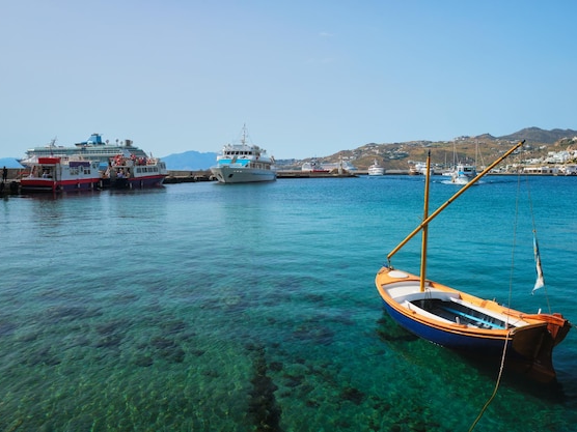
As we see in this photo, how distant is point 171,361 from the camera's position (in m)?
12.1

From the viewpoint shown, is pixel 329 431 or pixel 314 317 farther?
pixel 314 317

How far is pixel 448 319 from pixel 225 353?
831 centimetres

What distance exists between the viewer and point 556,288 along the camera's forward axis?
1908cm

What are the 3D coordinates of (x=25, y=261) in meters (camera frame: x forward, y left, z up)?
(23.92, 16.74, -2.92)

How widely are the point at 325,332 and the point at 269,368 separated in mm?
3254

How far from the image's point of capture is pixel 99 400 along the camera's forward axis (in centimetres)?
1009

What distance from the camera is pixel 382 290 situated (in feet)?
50.7

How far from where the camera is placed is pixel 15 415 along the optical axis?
372 inches

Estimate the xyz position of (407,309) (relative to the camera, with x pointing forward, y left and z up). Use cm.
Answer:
(1354, -433, -341)

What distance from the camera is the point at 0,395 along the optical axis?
10220 millimetres

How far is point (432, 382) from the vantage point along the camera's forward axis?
11052 millimetres

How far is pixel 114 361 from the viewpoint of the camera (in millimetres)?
12030

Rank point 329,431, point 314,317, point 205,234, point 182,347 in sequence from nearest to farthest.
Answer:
point 329,431 → point 182,347 → point 314,317 → point 205,234

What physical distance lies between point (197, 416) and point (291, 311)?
7155 mm

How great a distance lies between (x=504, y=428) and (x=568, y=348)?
5906 mm

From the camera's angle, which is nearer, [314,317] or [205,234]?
[314,317]

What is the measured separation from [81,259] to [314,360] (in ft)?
62.6

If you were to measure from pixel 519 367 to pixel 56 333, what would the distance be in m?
15.8

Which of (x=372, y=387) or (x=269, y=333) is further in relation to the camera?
(x=269, y=333)

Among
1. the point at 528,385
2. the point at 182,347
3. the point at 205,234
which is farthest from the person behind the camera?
the point at 205,234

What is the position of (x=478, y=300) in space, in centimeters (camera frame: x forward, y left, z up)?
(1384, -711, -318)

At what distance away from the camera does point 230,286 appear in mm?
19549
